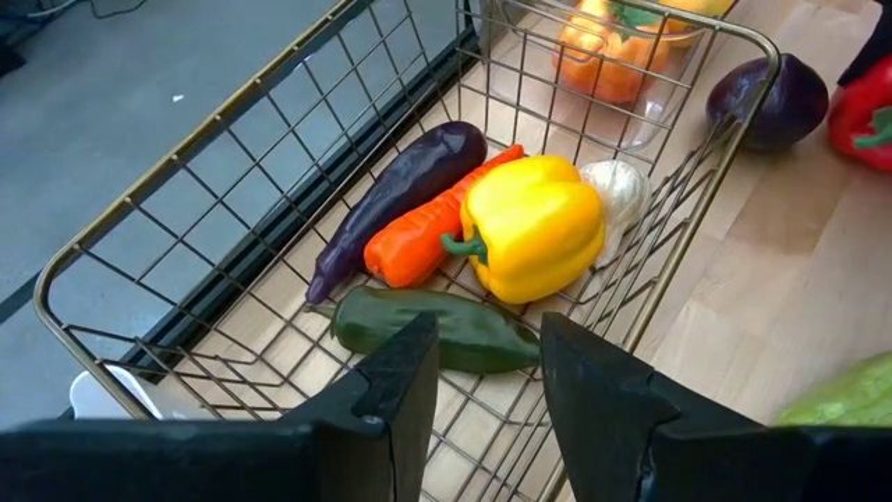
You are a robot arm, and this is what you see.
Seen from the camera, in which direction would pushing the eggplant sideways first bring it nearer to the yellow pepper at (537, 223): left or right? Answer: right
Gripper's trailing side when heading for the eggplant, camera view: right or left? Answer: right
